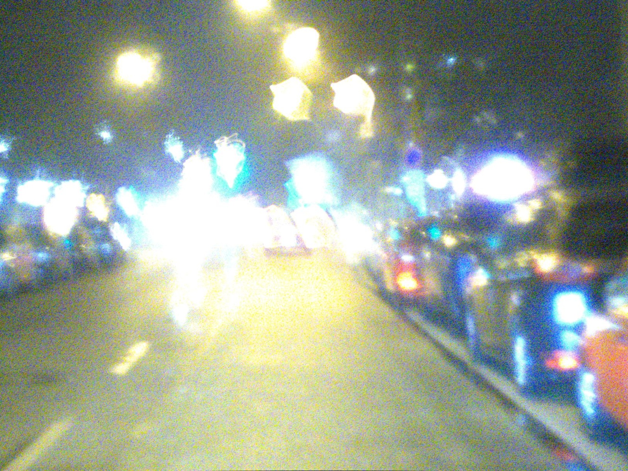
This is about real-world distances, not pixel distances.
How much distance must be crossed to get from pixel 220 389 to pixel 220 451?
3.08 metres

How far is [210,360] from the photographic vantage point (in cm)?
1402

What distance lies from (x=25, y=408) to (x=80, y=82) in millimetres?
32187

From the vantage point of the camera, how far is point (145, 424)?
32.8ft

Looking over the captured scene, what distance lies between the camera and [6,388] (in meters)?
11.7

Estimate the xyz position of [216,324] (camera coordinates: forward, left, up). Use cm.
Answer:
(1779, 128, -116)

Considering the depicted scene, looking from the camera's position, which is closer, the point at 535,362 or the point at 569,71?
the point at 535,362

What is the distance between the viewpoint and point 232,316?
64.1ft

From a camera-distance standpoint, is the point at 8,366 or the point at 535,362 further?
the point at 8,366

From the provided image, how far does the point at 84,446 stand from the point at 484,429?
289 centimetres

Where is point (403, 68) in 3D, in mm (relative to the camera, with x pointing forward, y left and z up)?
(33019, -2204, 4078)

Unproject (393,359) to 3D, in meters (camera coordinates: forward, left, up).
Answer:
(14.52, -0.86, -1.33)

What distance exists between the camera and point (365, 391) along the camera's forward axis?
38.1 ft

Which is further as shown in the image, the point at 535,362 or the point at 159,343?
the point at 159,343

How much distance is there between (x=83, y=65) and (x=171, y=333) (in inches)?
1037

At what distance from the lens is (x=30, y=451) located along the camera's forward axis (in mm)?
8702

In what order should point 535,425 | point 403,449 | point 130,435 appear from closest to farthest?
point 403,449 < point 130,435 < point 535,425

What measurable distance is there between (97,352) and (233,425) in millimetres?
5019

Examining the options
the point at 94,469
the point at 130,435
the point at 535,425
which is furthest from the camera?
the point at 535,425

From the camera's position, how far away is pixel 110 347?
14.9m

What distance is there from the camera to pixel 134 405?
35.4ft

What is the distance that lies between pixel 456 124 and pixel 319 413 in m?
23.2

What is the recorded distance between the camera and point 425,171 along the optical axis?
3327cm
